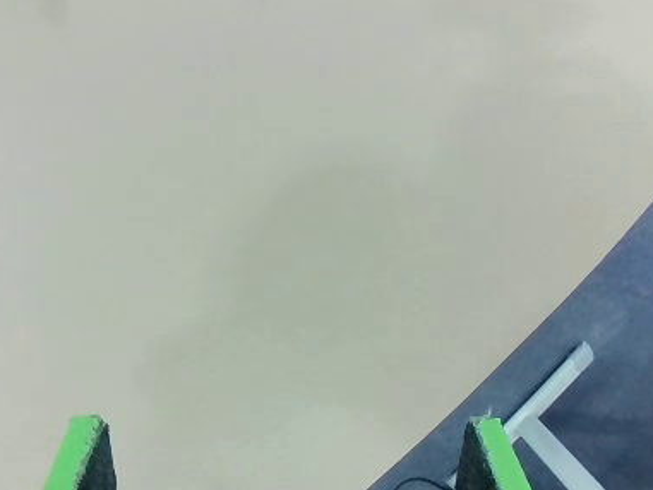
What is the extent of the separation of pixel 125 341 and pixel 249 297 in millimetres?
68

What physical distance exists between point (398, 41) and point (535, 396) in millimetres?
1338

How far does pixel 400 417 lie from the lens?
0.36 m

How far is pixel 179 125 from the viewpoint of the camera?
11.21 inches

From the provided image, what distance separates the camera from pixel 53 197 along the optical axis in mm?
279

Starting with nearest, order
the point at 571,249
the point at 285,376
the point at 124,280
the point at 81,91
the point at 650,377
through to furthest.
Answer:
1. the point at 81,91
2. the point at 124,280
3. the point at 285,376
4. the point at 571,249
5. the point at 650,377

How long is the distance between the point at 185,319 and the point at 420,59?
17.8cm

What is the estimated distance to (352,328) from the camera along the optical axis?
1.100 ft

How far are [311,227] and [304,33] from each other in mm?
96

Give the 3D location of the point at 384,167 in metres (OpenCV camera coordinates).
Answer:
(0.030, -0.040, 0.315)

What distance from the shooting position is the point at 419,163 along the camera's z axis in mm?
319

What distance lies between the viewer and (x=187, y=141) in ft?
0.94

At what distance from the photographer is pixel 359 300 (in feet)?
1.09

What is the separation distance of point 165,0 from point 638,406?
173.2 centimetres

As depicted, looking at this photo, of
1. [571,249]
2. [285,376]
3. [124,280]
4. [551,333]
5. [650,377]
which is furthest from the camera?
[650,377]

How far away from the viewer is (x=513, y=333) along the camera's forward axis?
0.36 metres

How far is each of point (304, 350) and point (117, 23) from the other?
192mm

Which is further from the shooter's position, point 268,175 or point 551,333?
point 551,333

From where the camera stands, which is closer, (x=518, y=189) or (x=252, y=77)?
(x=252, y=77)

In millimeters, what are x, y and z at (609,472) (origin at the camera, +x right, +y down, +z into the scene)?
(850, 660, 1641)

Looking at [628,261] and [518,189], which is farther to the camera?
[628,261]

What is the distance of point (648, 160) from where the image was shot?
1.161 ft

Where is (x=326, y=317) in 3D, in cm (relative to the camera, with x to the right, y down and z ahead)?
(0.0, 3.9, 33.0)
